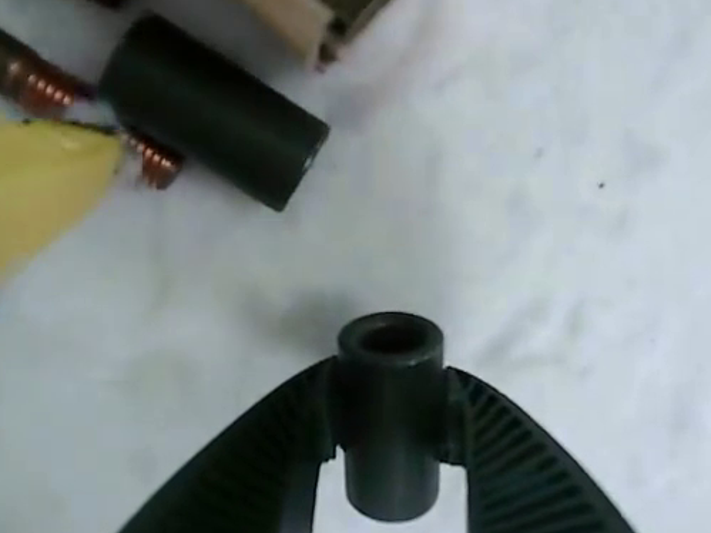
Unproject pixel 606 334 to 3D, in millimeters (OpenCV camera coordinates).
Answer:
(53, 14, 135)

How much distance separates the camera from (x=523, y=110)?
122 mm

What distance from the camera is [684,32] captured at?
0.119 meters

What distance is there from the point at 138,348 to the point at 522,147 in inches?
3.38

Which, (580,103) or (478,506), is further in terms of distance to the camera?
(580,103)

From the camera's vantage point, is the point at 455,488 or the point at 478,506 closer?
the point at 478,506

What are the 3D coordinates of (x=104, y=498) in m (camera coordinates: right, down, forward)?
(-0.054, 0.050, 0.141)

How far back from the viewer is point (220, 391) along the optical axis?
0.446 ft

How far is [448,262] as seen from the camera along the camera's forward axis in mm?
130

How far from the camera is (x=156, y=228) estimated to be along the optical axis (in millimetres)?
127

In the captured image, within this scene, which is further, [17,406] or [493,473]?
[17,406]

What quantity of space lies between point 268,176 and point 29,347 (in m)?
0.063

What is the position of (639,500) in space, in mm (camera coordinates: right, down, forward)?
(65, 54, 146)

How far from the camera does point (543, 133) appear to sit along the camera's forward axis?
12.3 centimetres

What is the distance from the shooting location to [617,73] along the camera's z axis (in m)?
0.121

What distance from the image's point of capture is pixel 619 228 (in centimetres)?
12.9

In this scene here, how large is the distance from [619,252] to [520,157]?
0.029 meters

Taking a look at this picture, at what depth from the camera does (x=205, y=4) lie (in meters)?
0.117

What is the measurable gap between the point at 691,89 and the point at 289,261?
0.084m

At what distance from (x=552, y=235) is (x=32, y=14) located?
10.4 cm
